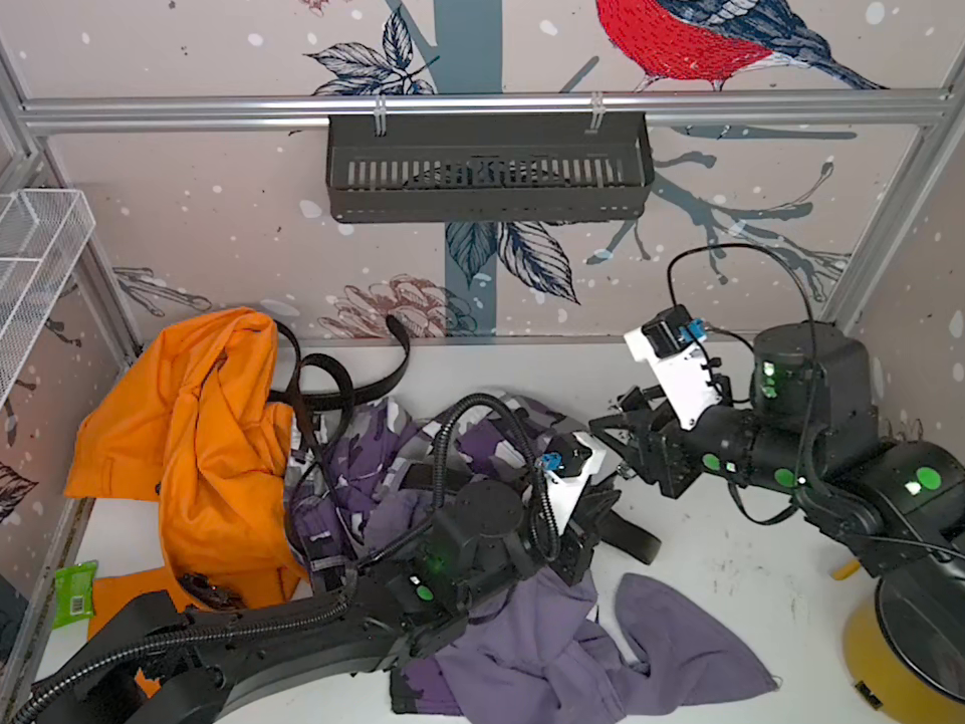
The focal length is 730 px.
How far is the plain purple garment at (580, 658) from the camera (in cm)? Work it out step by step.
True size ~ 34.9 cm
Edge pixels: (449, 707), (710, 610)
Size in the image = sqrt((710 - 449)**2 + (707 - 610)**2) = 278 px
Depth = focal length * true size / size in the image = 730 * 34.9 / 278 = 91.6 cm
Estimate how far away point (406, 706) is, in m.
0.843
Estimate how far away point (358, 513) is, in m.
0.934
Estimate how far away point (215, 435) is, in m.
0.969
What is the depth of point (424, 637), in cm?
59.8
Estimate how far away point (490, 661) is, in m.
0.842
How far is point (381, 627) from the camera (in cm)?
56.7
